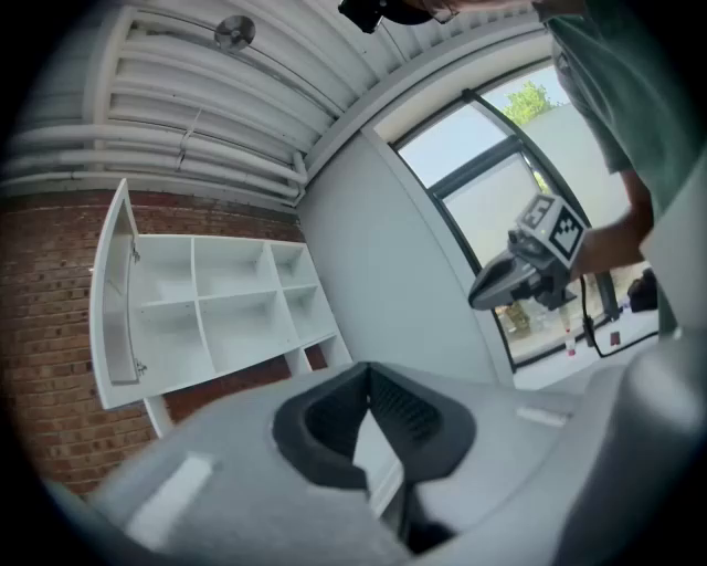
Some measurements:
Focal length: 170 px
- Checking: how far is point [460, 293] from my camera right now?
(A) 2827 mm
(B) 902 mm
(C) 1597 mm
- B
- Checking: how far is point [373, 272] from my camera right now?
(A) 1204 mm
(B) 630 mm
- A
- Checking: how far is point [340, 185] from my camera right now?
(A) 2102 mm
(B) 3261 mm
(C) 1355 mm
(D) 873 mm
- C
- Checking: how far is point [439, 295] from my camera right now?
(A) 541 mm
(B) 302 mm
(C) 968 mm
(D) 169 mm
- C
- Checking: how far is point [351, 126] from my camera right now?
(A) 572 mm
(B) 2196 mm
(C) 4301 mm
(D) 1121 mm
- D
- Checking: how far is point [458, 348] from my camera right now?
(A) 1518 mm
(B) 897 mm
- B
